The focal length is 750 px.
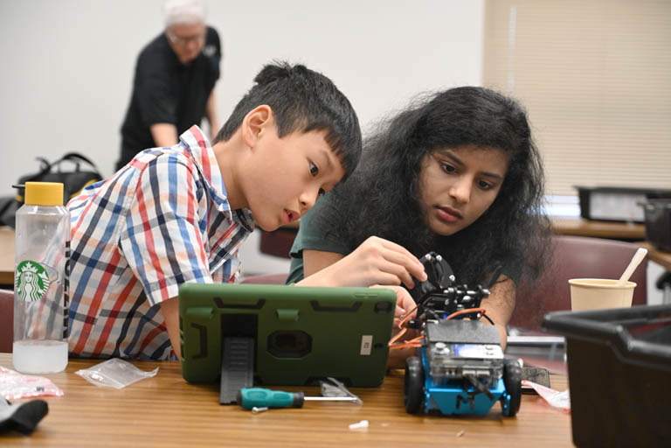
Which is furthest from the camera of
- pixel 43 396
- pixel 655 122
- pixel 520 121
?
pixel 655 122

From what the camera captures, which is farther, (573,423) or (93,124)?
(93,124)

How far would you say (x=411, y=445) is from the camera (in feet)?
2.49

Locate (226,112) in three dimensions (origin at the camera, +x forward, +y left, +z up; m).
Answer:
(4.41, 0.64, 0.66)

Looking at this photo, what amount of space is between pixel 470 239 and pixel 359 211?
26cm

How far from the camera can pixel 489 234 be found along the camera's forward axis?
5.31 ft

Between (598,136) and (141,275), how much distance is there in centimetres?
405

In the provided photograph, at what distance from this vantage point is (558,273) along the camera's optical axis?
2045 millimetres

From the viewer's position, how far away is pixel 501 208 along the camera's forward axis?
5.37 feet

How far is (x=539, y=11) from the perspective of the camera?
14.6 ft

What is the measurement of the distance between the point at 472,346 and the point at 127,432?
38 cm

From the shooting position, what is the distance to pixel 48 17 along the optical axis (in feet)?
14.3

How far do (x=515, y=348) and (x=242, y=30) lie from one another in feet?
7.79

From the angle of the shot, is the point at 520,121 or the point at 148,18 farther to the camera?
the point at 148,18

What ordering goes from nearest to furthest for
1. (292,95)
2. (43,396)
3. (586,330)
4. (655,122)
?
(586,330)
(43,396)
(292,95)
(655,122)

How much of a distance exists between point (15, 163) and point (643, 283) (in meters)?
3.72

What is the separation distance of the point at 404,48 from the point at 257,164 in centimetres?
341

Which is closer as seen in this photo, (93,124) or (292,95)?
(292,95)

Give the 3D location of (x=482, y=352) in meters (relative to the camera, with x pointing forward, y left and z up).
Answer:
(0.83, -0.16, -0.14)

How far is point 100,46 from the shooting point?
14.4 feet

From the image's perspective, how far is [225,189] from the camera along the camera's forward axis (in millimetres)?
1186

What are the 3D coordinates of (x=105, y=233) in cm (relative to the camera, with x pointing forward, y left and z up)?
(110, 34, -1)

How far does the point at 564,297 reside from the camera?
2.01 meters
